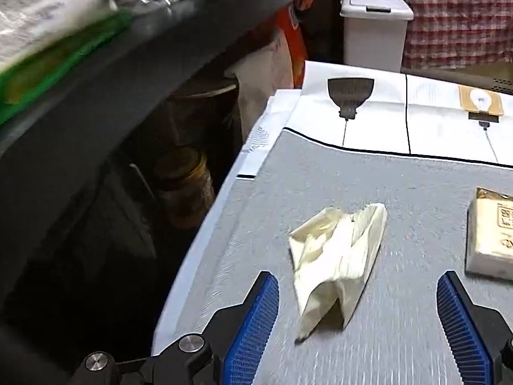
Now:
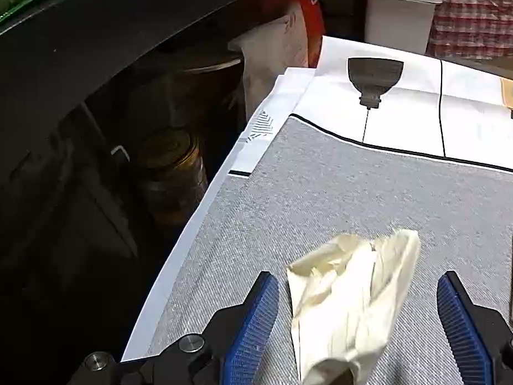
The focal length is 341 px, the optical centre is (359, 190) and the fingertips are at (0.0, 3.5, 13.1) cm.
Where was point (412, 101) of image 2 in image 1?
[383, 111]
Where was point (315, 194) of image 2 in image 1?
[307, 187]
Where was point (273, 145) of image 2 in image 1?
[271, 153]
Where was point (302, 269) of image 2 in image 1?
[301, 235]
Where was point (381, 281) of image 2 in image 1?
[357, 235]
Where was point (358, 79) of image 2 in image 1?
[337, 96]
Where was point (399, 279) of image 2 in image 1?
[369, 232]
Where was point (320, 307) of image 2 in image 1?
[314, 262]
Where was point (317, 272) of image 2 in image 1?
[312, 237]
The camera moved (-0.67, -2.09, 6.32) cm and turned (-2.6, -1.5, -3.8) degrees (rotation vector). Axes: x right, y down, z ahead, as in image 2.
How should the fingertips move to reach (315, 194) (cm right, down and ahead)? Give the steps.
Same point in image 1: (307, 187)
Lens distortion: small
With the camera's turn undone = (307, 187) rotated by (2.6, 1.5, 3.8) degrees = (317, 168)
Shift in y = 168 - 194 = -26 px
Pixels from centre = 168 - 190 = -22 px
Depth = (focal length * move down - pixels from centre * move ahead) / shift = (341 * (-2.09) - (-22) * 6.32) / (-26) = (-712.69 - (-139.04)) / (-26) = -573.65 / (-26) = 22.1 cm
Right of the camera = (x - centre x) * depth / focal length = (315 - 359) * 22.1 / 341 = -2.9 cm
Down from the camera = (y - centre y) * depth / focal length = (194 - 190) * 22.1 / 341 = 0.3 cm
Offset = (right, down, depth) - fingertips = (-2.9, 0.3, 22.1) - (0.0, 3.5, 13.1) = (-2.9, -3.2, 9.0) cm
If I closed now, would that point be between the fingertips? no
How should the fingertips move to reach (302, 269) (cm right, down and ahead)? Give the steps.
Same point in image 1: (301, 235)
Lens distortion: small
With the camera's turn undone = (301, 235) rotated by (2.6, 1.5, 3.8) degrees = (308, 216)
Shift in y = 216 - 269 = -53 px
Pixels from centre = 216 - 190 = 26 px
Depth = (focal length * move down - pixels from centre * move ahead) / shift = (341 * (-2.09) - 26 * 6.32) / (-53) = (-712.69 - 164.32) / (-53) = -877.01 / (-53) = 16.5 cm
Right of the camera = (x - centre x) * depth / focal length = (302 - 359) * 16.5 / 341 = -2.8 cm
Down from the camera = (y - centre y) * depth / focal length = (269 - 190) * 16.5 / 341 = 3.8 cm
Offset = (right, down, depth) - fingertips = (-2.8, 3.8, 16.5) - (0.0, 3.5, 13.1) = (-2.8, 0.3, 3.4) cm
If I closed now, would that point be between the fingertips? no
